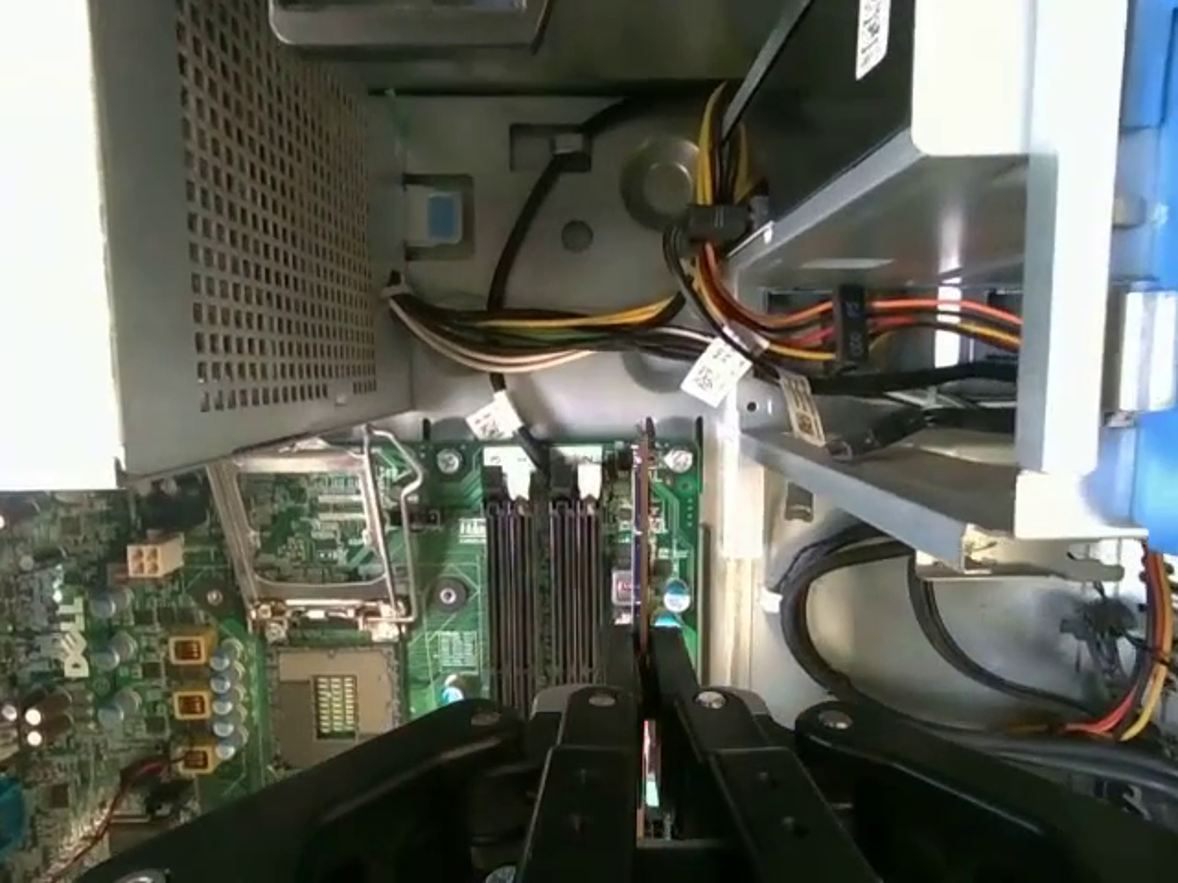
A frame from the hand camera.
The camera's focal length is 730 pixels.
To fit around the white tag at x=722, y=366, the fingers should spread 0.7 inches.
The camera is separated from the motherboard at x=214, y=626 by 9.2 inches.
